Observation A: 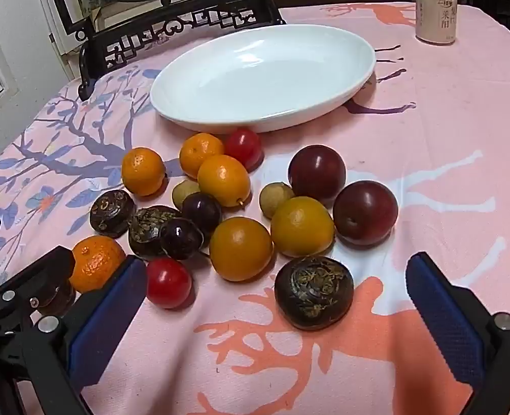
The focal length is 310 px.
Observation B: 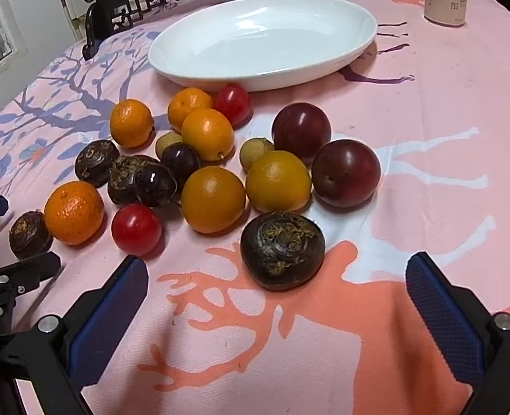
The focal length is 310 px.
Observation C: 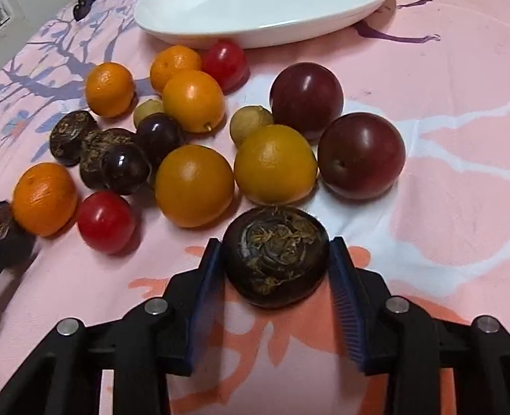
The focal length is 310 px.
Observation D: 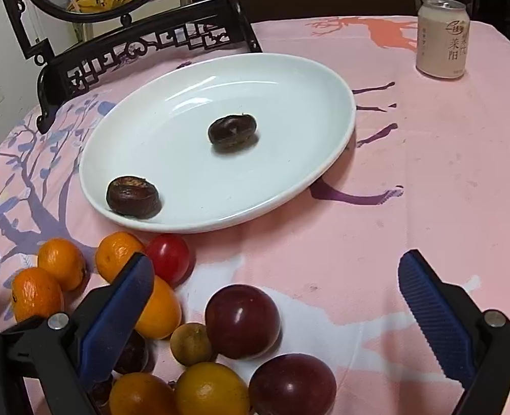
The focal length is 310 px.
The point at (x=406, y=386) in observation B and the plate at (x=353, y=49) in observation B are 24 centimetres apart.
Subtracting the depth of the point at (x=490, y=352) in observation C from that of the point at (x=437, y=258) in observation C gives 6 centimetres.
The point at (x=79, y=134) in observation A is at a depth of 38 centimetres.
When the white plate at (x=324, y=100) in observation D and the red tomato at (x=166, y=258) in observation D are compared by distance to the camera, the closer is the red tomato.
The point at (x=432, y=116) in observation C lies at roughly 15 centimetres from the camera.
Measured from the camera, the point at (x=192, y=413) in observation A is 13 centimetres away.
